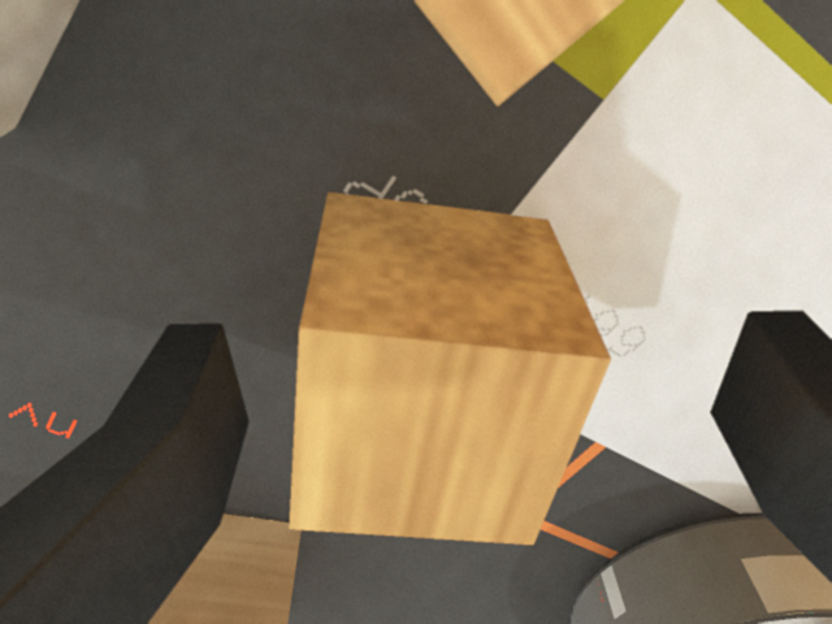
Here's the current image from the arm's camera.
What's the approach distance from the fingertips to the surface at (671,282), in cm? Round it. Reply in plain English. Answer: Projected onto the approach axis, the distance from the fingertips to the surface at (671,282) comes to 2 centimeters.
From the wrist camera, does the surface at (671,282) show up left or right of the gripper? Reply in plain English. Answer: From the hand's current position, the surface at (671,282) is to the right.
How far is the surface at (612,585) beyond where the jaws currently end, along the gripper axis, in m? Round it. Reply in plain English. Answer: The along-axis distance from the fingertips to the surface at (612,585) works out to 0.01 meters.
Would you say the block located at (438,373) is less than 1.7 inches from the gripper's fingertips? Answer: Yep.
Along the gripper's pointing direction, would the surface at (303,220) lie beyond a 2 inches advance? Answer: Nope.
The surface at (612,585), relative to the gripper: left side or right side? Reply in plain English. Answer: Compared with the jaws, the surface at (612,585) is off to the right.
